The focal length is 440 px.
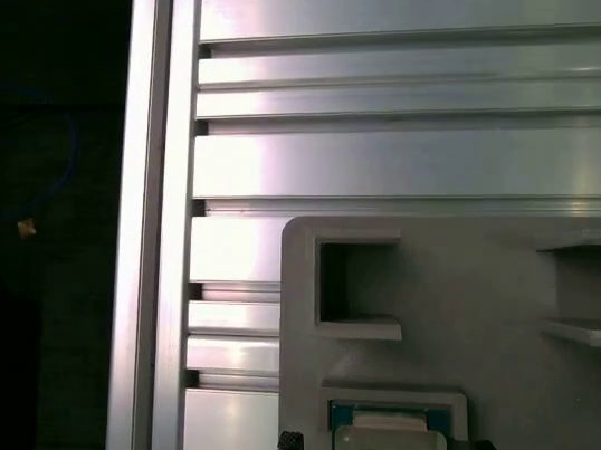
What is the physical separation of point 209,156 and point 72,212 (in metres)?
1.049

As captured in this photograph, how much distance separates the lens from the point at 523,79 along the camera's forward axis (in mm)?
211

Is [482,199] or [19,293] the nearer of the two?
[482,199]

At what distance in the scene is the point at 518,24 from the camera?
8.36 inches

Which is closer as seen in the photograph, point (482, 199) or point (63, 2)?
point (482, 199)

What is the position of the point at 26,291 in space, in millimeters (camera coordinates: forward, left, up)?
(1103, 701, -172)

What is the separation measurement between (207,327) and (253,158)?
84mm

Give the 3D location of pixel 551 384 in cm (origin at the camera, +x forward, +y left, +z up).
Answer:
(19.5, -10.9, -6.9)

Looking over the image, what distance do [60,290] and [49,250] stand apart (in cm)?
10.7

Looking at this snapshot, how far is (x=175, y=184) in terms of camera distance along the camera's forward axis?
8.25 inches

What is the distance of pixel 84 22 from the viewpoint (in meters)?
1.129

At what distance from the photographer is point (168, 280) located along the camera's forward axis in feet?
0.674

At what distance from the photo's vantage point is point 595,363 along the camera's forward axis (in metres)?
0.195

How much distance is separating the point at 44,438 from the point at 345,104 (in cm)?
125.5

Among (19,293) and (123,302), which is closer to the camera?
(123,302)

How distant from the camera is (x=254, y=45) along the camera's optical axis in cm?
22.1

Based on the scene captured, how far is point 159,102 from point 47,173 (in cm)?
107.5

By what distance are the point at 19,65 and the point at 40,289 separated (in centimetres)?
59.3

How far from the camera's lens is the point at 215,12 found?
0.723ft

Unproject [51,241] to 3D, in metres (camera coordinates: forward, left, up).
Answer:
(1.109, 0.638, -0.043)

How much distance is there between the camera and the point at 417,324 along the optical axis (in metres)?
0.196
